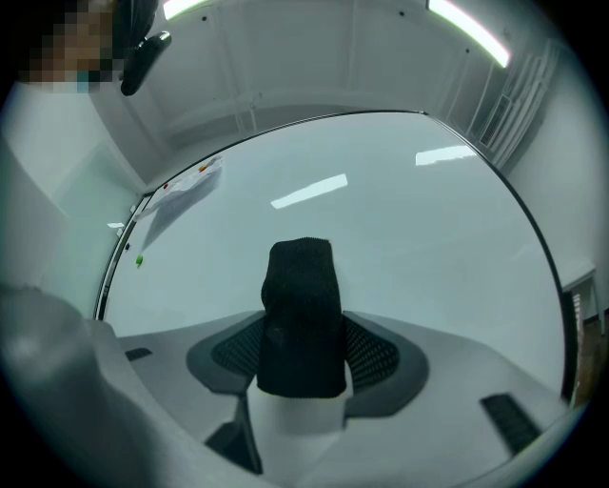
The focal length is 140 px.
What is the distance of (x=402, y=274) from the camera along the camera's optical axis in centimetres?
10.5

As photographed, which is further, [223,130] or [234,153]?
[223,130]

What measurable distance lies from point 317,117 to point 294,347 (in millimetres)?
530

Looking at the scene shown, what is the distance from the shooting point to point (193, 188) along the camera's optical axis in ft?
0.965

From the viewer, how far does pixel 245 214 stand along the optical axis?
19.1 centimetres

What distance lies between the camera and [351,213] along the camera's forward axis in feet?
0.487

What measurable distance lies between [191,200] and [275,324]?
34.3cm

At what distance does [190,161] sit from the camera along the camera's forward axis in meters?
1.366

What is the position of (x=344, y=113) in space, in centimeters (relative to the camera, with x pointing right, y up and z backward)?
(12.3, 38.4, -33.1)

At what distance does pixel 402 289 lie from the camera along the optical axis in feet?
0.327

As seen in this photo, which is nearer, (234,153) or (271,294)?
(271,294)

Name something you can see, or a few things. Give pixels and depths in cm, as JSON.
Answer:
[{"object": "eraser", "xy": [303, 306], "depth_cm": 9.0}]

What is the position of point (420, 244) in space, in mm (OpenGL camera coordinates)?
(109, -1, -113)

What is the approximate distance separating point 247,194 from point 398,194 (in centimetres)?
21.3

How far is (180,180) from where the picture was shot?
0.383 metres

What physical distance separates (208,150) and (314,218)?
2.088 metres

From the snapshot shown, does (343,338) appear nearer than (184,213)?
Yes

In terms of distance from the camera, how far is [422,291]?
0.308 feet
